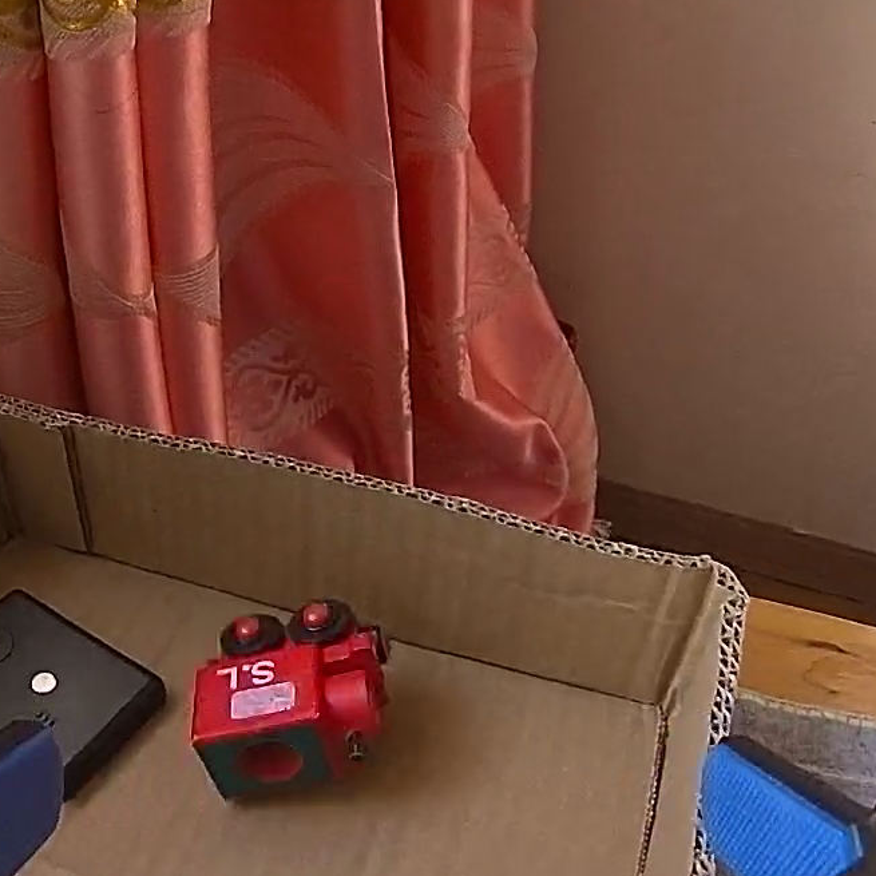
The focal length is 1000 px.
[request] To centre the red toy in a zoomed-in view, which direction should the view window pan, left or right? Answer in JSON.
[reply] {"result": "left"}
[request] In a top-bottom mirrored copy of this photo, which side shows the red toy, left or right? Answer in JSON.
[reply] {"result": "left"}
